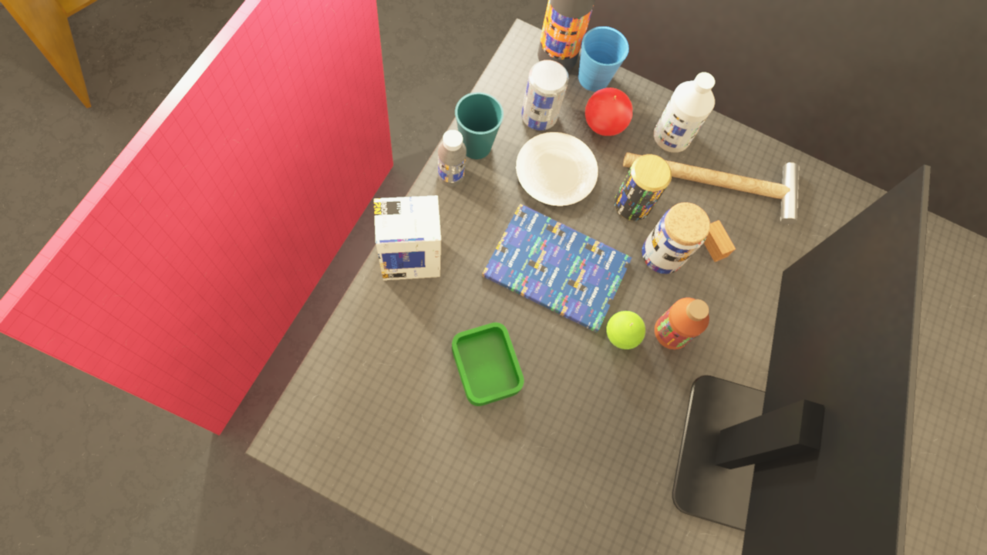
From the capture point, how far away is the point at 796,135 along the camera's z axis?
1633 mm

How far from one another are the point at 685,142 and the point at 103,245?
37.96 inches

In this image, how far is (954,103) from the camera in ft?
4.47

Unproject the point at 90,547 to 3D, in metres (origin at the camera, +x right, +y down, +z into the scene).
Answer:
(-1.018, 0.683, 1.807)

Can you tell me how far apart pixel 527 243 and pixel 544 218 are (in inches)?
2.18

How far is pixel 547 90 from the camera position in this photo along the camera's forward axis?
46.37 inches

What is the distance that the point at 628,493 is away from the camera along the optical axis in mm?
1086

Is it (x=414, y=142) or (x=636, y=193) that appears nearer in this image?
(x=636, y=193)

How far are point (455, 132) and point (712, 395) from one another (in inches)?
23.04

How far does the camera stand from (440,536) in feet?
3.43

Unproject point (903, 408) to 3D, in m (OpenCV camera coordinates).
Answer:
(0.406, 0.130, 0.709)

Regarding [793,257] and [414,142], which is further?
[414,142]

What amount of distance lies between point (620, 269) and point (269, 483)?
1.20 metres

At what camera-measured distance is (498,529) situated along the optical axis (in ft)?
3.46

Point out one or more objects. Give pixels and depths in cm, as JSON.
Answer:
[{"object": "hammer", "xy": [742, 183], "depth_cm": 126.0}, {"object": "block", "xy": [718, 242], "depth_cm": 120.3}]

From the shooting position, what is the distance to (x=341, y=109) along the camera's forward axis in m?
1.66

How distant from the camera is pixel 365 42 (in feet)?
5.28

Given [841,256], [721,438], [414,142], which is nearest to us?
[841,256]
